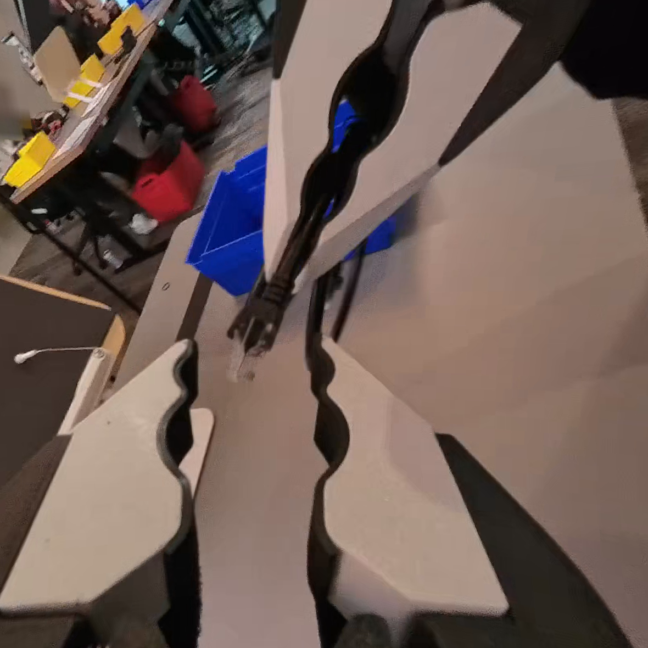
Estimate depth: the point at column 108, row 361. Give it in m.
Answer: 0.474 m
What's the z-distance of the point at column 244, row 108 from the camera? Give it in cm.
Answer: 334.1 cm
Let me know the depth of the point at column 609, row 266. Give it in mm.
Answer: 451 mm
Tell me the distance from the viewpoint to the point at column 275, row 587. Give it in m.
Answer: 0.395 m
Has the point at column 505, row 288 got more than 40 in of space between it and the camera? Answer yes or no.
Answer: no
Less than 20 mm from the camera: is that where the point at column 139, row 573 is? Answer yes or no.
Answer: no
